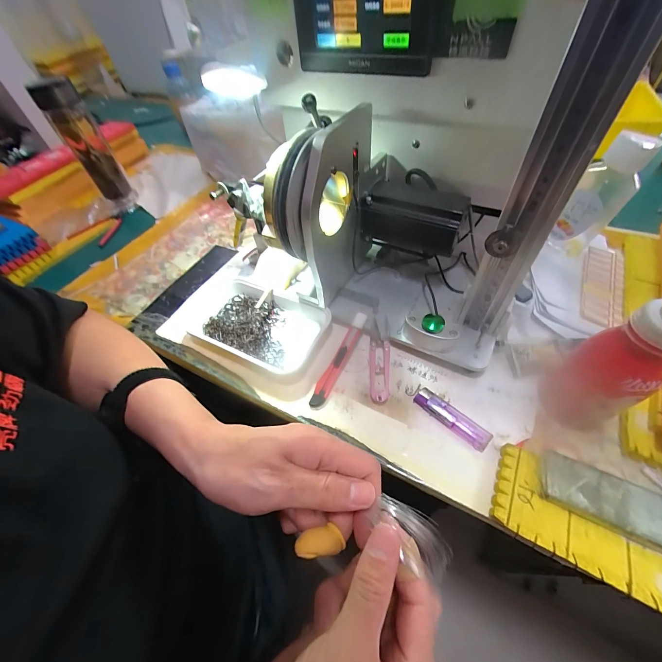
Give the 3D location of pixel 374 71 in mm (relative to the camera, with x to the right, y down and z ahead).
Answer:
(46, -277, 320)

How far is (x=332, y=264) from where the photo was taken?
1.335 ft

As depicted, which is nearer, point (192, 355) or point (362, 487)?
point (362, 487)

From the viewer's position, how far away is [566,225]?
418 mm

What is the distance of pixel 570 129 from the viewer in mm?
187

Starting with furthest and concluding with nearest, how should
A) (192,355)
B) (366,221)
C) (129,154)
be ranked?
1. (129,154)
2. (192,355)
3. (366,221)

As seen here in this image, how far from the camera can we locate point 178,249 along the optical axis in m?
0.581

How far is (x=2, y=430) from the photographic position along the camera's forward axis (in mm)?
190

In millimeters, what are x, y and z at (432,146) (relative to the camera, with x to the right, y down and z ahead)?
(120, -219, 355)

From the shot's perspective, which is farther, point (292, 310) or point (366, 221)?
point (292, 310)

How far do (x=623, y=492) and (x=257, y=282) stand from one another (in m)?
0.442

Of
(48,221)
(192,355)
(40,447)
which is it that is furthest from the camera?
(48,221)

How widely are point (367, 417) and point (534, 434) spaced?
161 mm

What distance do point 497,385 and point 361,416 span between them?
5.95 inches

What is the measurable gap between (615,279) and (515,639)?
846 mm

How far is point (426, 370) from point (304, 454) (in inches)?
7.41

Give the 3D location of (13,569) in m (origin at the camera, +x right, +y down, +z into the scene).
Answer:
(-0.165, 0.124, 0.155)

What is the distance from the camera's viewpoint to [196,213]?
26.81 inches

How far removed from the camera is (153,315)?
46.0cm

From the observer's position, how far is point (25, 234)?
24.46 inches

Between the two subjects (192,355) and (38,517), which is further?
(192,355)

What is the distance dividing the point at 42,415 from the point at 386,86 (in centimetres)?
44.7

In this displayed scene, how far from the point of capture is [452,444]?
0.942 feet
